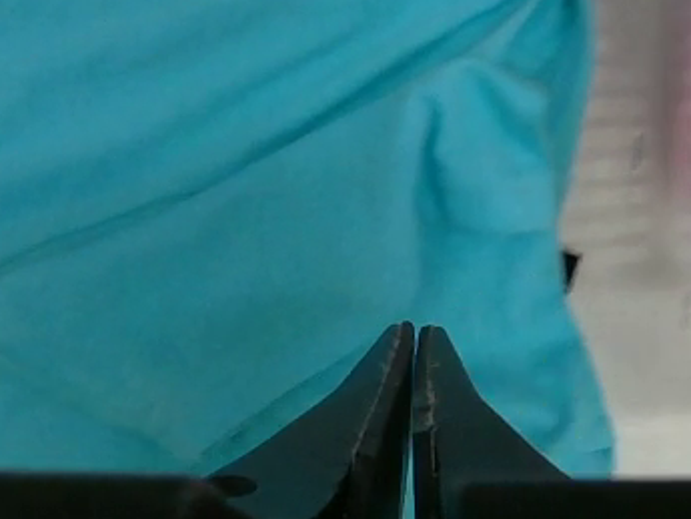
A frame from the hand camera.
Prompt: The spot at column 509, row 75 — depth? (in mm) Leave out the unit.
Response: 230

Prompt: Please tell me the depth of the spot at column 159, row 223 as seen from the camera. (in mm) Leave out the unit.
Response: 247

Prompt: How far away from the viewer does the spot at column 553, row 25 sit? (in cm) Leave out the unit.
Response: 24.9

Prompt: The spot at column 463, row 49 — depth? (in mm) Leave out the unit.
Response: 249

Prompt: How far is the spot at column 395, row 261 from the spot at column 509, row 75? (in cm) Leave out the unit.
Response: 6.8

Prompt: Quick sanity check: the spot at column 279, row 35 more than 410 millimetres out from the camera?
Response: nope

